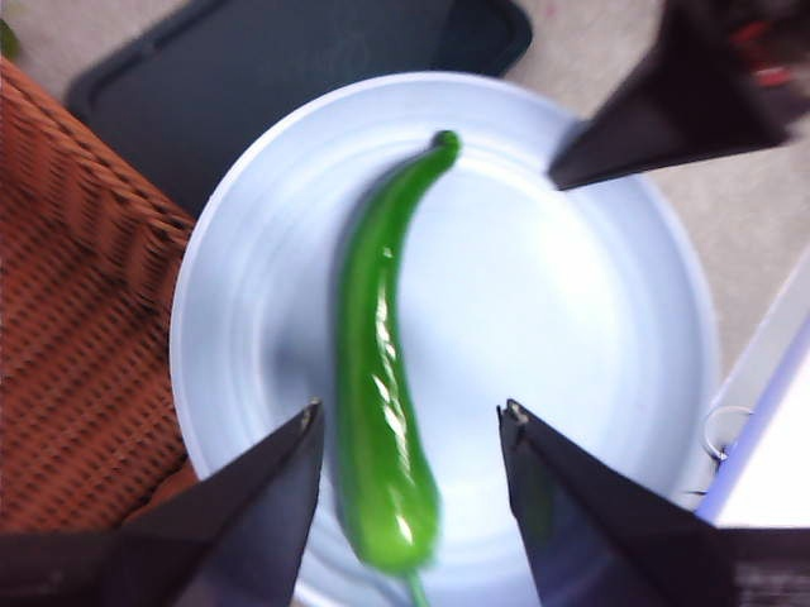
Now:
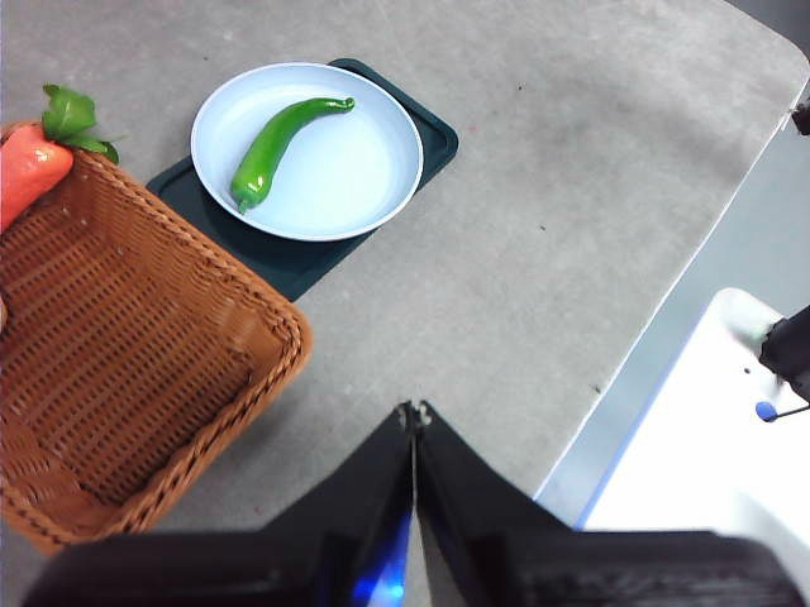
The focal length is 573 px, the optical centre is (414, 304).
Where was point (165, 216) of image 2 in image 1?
[89, 154]
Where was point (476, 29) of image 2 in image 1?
out of view
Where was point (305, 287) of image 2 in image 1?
hidden
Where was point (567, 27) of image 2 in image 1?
out of view
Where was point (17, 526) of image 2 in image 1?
out of view
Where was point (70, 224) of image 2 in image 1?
out of view
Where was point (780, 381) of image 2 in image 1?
out of view
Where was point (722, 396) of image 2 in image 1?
out of view
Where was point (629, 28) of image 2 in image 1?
out of view
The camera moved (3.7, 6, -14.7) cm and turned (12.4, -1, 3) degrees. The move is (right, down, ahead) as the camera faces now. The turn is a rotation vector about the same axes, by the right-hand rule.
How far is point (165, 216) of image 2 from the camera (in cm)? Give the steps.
In image 1: (89, 154)
Lens distortion: small
Without the rotation = (89, 154) rotated by (-12.4, 1, -3) degrees = (107, 298)
Parallax in y = 298 - 216 = 82 px
Pixels from centre = 298 - 304 = -6 px
Depth = (focal length × move down - pixels from centre × move ahead) / parallax = (573 × 6 - (-6) × (-14.7)) / 82 = (3438 - 88.2) / 82 = 3349.8 / 82 = 40.9 cm
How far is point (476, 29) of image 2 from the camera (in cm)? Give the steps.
In image 1: out of view, so can't triangulate
Depth by eye ≈ 67.4 cm
